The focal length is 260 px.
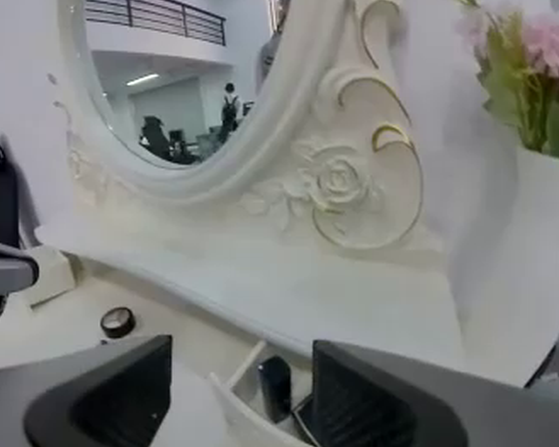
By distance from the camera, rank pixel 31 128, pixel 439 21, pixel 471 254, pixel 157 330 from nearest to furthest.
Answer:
pixel 439 21 → pixel 471 254 → pixel 157 330 → pixel 31 128

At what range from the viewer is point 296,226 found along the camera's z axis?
310 millimetres

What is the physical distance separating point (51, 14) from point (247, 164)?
0.519m

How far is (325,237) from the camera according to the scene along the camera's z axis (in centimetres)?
29.5

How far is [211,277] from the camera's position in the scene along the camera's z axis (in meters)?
0.285

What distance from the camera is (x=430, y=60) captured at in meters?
0.197

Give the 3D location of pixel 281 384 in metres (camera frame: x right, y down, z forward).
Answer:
(0.004, 0.119, 0.173)

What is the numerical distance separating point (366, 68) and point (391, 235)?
166mm

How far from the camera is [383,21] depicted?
0.608ft

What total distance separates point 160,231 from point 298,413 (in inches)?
13.10

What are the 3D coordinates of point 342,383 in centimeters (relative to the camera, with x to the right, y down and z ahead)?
(2.1, 5.0, 7.4)

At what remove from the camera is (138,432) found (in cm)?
6.3

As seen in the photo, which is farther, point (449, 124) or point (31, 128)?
point (31, 128)

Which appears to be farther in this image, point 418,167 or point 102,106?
point 102,106

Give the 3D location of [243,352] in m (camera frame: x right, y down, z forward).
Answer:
(-0.040, 0.158, 0.293)

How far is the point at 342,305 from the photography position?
238mm

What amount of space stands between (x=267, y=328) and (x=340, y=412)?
0.149m

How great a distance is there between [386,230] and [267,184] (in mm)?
143

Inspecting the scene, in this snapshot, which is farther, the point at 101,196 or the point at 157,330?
the point at 101,196

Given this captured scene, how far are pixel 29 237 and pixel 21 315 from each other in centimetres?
92.0

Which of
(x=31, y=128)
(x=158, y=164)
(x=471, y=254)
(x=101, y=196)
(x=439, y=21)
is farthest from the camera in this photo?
(x=31, y=128)

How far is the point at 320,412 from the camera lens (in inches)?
3.36

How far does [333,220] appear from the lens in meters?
0.283
